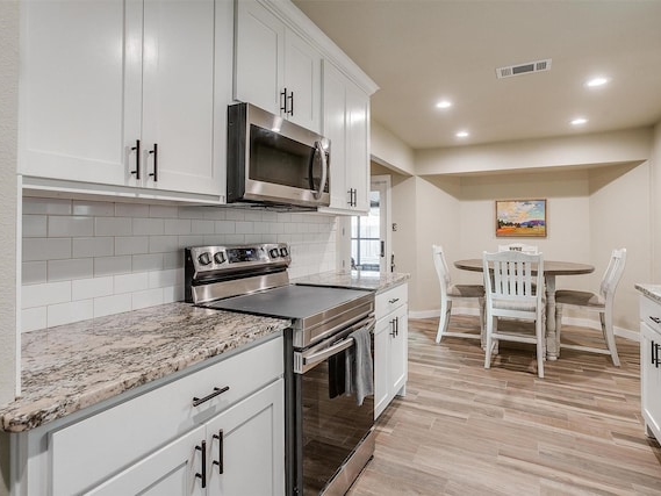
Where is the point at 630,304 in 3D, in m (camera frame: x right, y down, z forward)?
(3.45, 0.65, 4.57)

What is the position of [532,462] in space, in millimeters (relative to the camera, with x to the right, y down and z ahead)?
(1095, 1165, 2152)

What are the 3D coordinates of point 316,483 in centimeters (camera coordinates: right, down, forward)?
(-6, 94, 157)

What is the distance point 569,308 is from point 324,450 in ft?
16.0

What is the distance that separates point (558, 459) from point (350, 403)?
128cm

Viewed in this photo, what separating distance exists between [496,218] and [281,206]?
15.2ft

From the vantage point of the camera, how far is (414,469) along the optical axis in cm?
208

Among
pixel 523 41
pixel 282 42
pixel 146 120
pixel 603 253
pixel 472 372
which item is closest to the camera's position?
pixel 146 120

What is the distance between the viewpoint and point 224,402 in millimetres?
1173

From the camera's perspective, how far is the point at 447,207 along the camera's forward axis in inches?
233

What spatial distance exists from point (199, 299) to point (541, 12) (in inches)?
91.3

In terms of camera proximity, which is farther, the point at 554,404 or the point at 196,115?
the point at 554,404

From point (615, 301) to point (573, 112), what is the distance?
240 cm

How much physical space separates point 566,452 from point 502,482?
55 centimetres

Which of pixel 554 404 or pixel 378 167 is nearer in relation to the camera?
pixel 554 404

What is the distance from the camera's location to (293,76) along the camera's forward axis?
6.86ft

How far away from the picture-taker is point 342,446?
1.80m

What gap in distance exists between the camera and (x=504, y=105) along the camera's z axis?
3681 millimetres

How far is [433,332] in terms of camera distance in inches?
191

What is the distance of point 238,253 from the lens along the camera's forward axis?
2008 mm

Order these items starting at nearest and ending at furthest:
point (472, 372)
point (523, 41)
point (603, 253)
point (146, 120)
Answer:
1. point (146, 120)
2. point (523, 41)
3. point (472, 372)
4. point (603, 253)

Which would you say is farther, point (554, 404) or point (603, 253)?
point (603, 253)

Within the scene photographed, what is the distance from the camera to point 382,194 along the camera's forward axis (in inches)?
226
